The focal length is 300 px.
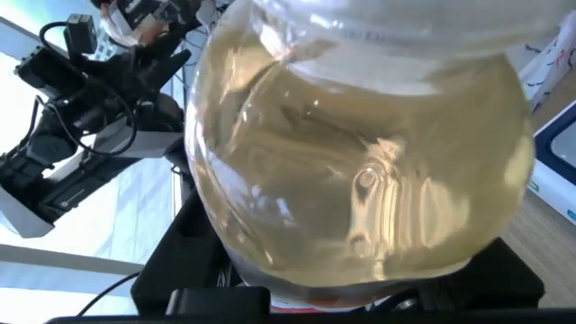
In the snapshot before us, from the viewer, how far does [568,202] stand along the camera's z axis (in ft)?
0.788

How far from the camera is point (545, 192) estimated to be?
259 mm

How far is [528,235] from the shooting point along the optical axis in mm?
288

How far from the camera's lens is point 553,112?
315 mm

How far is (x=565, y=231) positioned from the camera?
0.272m

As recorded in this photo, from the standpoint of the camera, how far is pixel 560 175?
24.6 cm

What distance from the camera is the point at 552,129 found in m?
0.255

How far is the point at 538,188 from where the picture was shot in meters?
0.266
